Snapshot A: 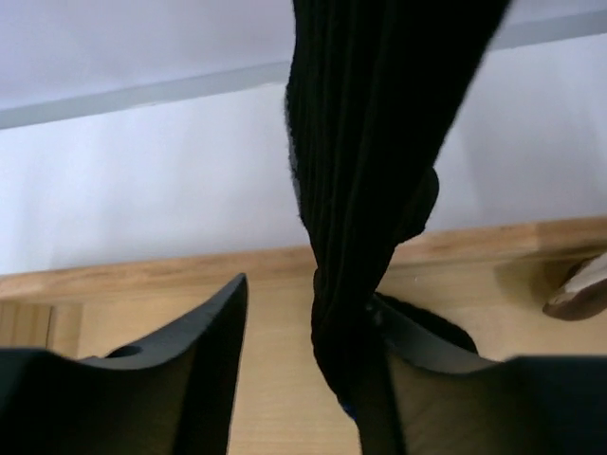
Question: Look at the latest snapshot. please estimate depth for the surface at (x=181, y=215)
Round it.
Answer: Approximately 11 inches.

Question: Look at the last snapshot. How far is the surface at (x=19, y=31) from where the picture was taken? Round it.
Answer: Approximately 11 inches.

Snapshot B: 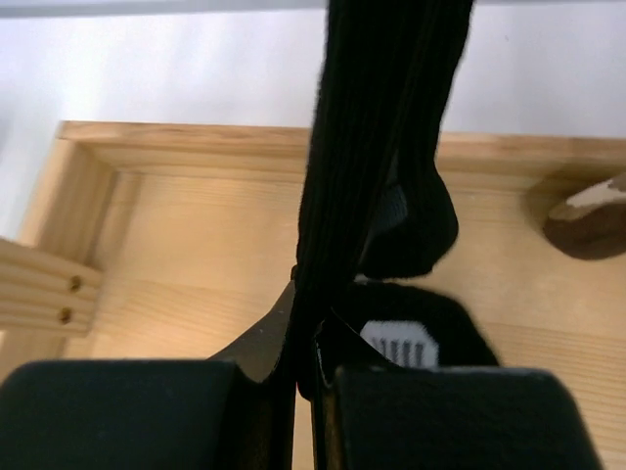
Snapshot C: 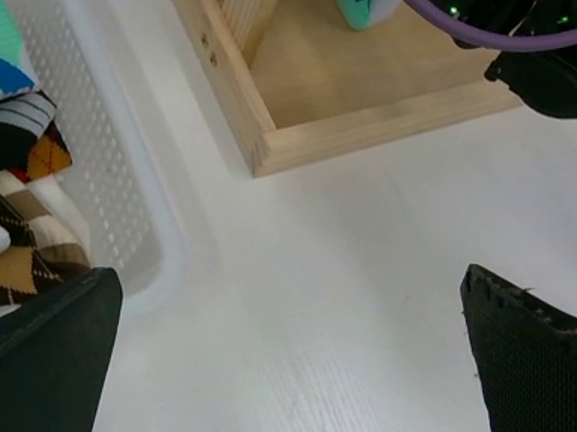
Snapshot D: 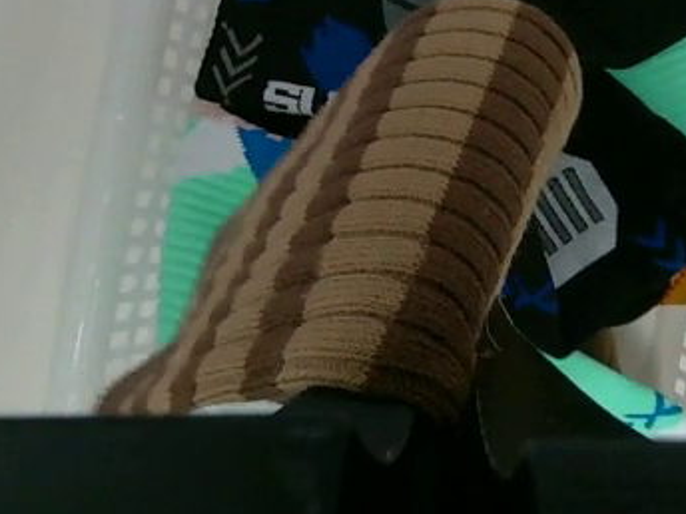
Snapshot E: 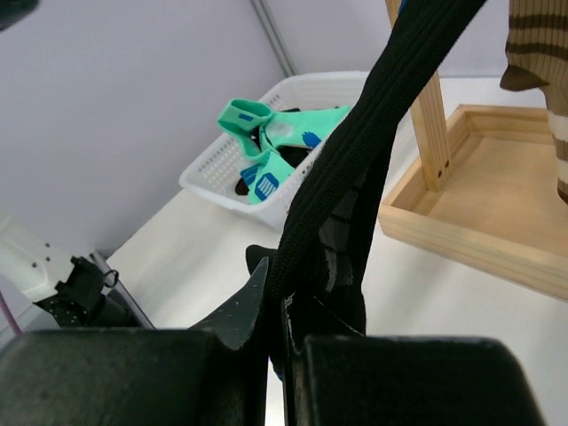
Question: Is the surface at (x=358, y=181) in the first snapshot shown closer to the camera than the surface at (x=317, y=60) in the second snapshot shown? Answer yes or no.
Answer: Yes.

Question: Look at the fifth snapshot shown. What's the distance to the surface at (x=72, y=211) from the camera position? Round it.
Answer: Approximately 31 inches.

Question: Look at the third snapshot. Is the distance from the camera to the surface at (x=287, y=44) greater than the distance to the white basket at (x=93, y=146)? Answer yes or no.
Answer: Yes.

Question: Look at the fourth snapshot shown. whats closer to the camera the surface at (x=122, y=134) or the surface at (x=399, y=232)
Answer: The surface at (x=399, y=232).

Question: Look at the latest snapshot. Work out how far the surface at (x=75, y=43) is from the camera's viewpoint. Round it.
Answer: Approximately 27 inches.

